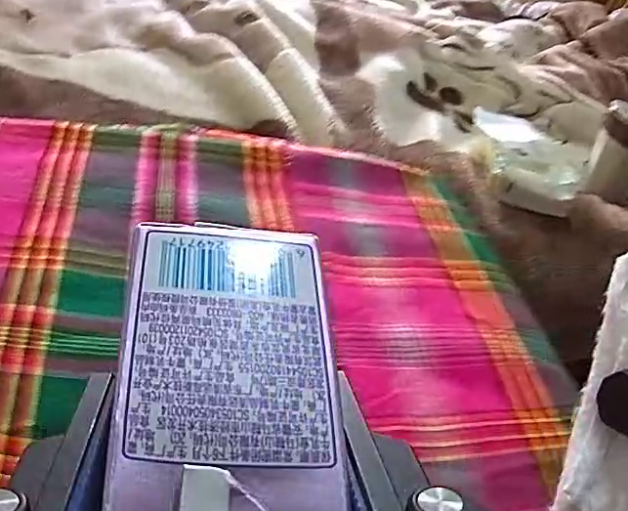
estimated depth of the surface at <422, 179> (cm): 48.7
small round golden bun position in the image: not in view
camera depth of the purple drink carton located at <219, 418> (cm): 8.8
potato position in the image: not in the image
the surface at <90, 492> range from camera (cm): 8.0
